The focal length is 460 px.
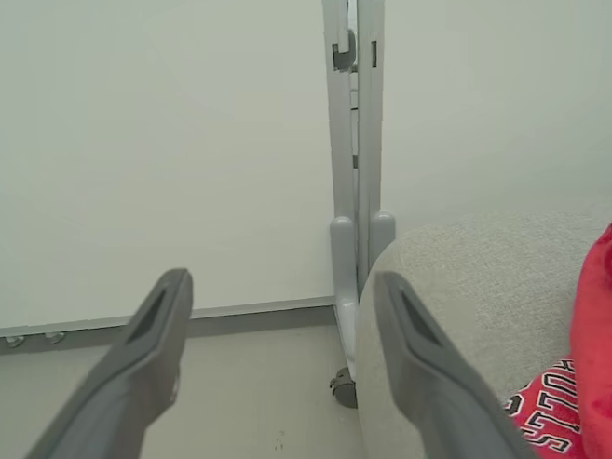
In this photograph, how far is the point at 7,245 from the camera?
2.423ft

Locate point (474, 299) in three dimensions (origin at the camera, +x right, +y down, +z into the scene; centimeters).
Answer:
(13.2, 5.5, 36.9)

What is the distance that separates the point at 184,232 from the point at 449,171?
1.442 ft

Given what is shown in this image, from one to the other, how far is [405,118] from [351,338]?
34.7 cm

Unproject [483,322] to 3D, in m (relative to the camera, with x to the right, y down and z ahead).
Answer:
(0.130, 0.069, 0.345)

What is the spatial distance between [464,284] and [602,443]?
18.5 cm

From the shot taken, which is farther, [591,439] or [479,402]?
[591,439]

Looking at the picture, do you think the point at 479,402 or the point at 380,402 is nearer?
the point at 479,402

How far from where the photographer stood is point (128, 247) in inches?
29.90

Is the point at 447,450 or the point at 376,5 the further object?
the point at 376,5

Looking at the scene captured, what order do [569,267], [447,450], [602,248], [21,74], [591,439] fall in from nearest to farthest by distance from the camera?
[447,450], [591,439], [602,248], [569,267], [21,74]

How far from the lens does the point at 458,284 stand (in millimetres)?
391

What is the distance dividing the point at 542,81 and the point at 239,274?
556 mm

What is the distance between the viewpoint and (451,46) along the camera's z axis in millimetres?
665

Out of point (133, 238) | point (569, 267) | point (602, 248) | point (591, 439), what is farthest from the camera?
point (133, 238)

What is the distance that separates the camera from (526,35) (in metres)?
0.667

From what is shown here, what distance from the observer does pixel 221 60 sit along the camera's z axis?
2.117 ft

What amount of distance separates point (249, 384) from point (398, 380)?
713 mm

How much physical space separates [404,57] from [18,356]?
2.920ft

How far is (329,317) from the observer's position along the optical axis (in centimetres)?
89.9

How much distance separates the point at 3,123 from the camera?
65.2cm

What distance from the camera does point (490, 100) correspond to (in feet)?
2.305

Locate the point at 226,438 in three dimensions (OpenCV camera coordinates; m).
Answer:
(-0.117, 0.312, 0.661)
